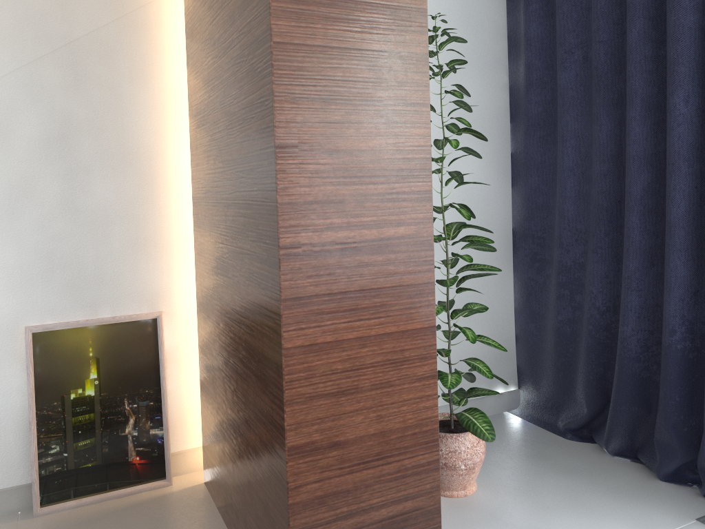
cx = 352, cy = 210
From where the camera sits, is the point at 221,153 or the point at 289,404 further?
the point at 221,153

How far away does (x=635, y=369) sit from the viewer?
249 cm

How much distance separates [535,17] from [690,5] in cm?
81

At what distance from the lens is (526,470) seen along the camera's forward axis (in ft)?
8.16

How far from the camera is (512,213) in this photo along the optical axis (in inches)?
124

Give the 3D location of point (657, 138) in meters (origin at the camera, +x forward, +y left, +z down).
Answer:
(2.41, -1.21, -0.29)

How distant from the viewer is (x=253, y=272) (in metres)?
1.70

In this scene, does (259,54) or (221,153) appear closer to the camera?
(259,54)

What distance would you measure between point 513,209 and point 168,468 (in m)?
2.00

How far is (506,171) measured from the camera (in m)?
3.12

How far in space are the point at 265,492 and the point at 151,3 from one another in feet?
6.19

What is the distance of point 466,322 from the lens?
9.95ft

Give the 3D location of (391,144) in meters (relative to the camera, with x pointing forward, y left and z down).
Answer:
(1.63, -0.10, -0.18)

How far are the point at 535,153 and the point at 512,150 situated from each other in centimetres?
18

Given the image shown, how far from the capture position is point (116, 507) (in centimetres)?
230

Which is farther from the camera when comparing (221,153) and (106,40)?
(106,40)

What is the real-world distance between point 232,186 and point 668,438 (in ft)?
6.27

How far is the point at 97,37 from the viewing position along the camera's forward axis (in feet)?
7.81

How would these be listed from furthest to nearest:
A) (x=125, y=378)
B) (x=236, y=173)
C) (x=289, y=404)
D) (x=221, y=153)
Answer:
(x=125, y=378) → (x=221, y=153) → (x=236, y=173) → (x=289, y=404)

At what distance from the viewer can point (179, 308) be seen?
254 cm

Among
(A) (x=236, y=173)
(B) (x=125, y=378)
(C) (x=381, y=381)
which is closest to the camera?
(C) (x=381, y=381)

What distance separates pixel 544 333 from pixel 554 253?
42 cm

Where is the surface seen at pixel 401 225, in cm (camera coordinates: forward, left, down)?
(165, -13, 4)
